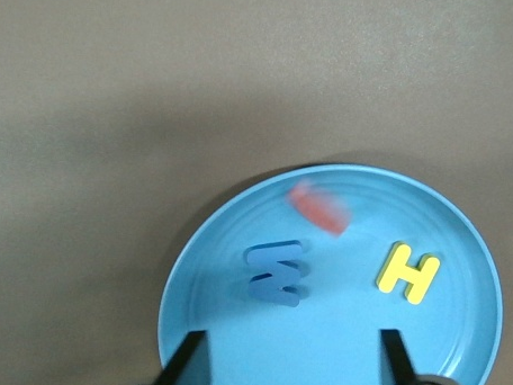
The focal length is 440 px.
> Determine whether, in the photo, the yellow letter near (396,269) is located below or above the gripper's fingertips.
above
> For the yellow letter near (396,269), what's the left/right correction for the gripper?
right: 5.5 centimeters
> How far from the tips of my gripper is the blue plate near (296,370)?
11.8 centimeters
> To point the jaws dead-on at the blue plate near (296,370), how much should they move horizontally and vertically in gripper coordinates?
left: 0.5 centimeters / down: 6.5 centimeters
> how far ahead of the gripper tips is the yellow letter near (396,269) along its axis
9.4 centimeters
